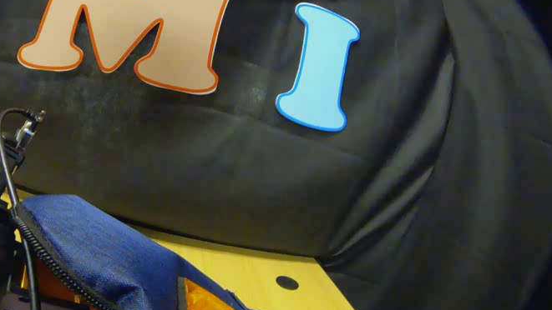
Q1. What's the 3D distance the surface at (102, 75) to the surface at (300, 216)?
[A] 256 millimeters
[B] 512 millimeters
A1. B

Q2. From this vantage point, how far off is the surface at (194, 227)?
[A] 250 millimeters
[B] 518 millimeters
A2. B

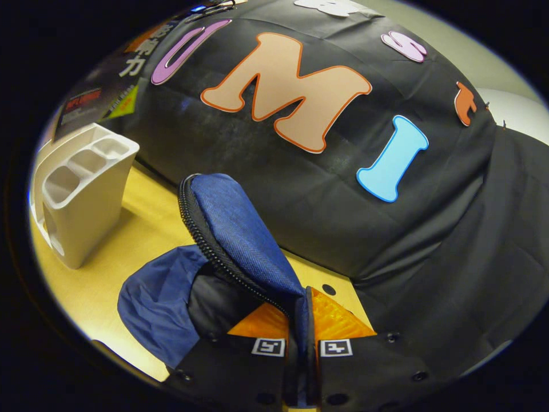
Q3. What's the 3D distance the surface at (403, 231) to the surface at (150, 238)?
[A] 198 millimeters
[B] 384 millimeters
[C] 746 millimeters
A3. C

Q4. From this vantage point, how far off is the surface at (150, 238)?
[A] 225 millimeters
[B] 325 millimeters
[C] 157 millimeters
[D] 109 millimeters
A4. B

